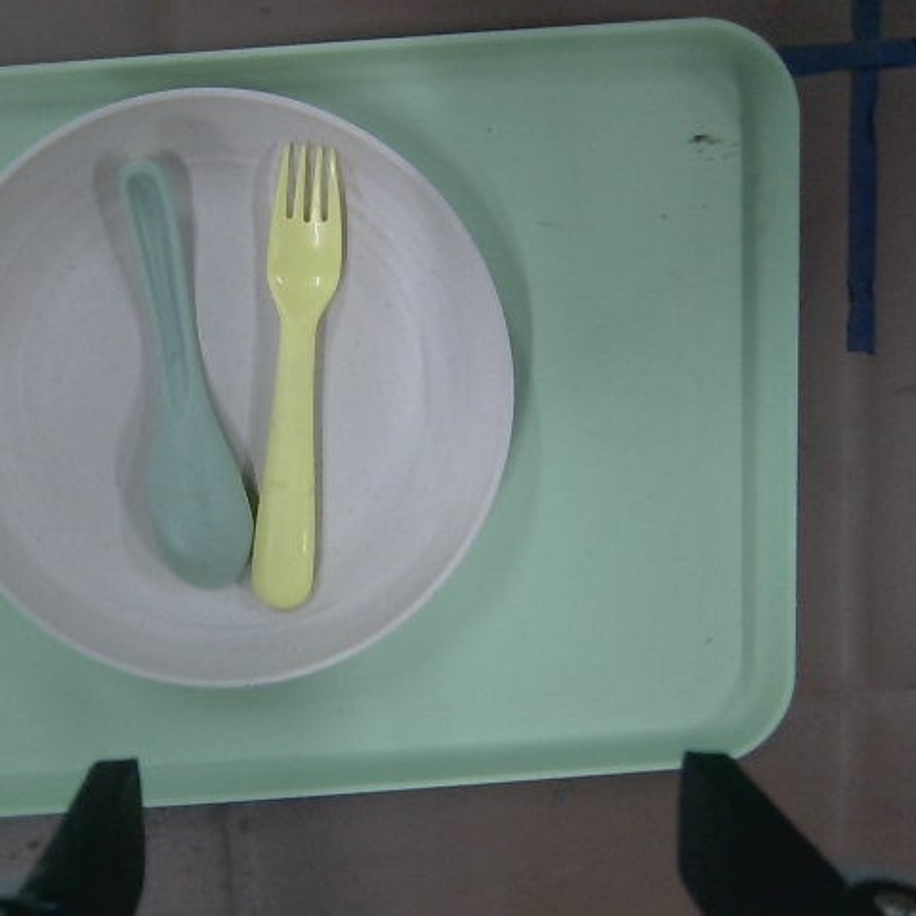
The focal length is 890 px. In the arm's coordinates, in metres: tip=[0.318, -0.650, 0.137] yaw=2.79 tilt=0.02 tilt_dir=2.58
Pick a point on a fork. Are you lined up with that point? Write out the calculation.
Fork: pixel (308, 214)
Going straight down, the gripper lands at: (365, 570)
Error right in the image: about -0.017 m
Error up in the image: about 0.126 m
Image right, in the arm's axes = (cos(yaw), sin(yaw)) = (cos(2.79), sin(2.79)) = (-0.939, 0.344)
Image up, in the arm's axes = (-sin(yaw), cos(yaw)) = (-0.344, -0.939)
Move = error right * image right + error up * image up = -0.017 * (-0.939, 0.344) + 0.126 * (-0.344, -0.939) = (-0.027, -0.124) m
New position = tip + move = (0.318, -0.650) + (-0.027, -0.124) = (0.291, -0.774) m
Distance to move = sqrt((-0.027)^2 + (-0.124)^2) = 0.127 m
Lined up (within 0.02 m)? 0.127 >= 0.02, so no
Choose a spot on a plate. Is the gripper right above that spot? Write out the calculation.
Plate: pixel (37, 371)
Going straight down, the gripper lands at: (365, 570)
Error right in the image: about -0.113 m
Error up in the image: about 0.076 m
Image right, in the arm's axes = (cos(yaw), sin(yaw)) = (cos(2.79), sin(2.79)) = (-0.939, 0.344)
Image up, in the arm's axes = (-sin(yaw), cos(yaw)) = (-0.344, -0.939)
Move = error right * image right + error up * image up = -0.113 * (-0.939, 0.344) + 0.076 * (-0.344, -0.939) = (0.080, -0.110) m
New position = tip + move = (0.318, -0.650) + (0.080, -0.110) = (0.398, -0.760) m
Distance to move = sqrt(0.080^2 + (-0.110)^2) = 0.136 m
Lined up (within 0.02 m)? 0.136 >= 0.02, so no
